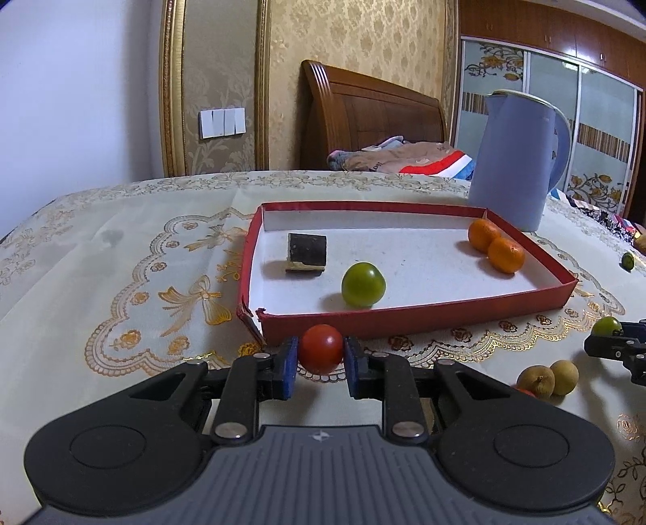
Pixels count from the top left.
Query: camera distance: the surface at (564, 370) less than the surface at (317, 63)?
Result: yes
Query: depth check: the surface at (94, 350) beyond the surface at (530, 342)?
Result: no
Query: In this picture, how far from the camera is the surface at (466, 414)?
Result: 0.061 m
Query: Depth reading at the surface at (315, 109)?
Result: 1.139 m
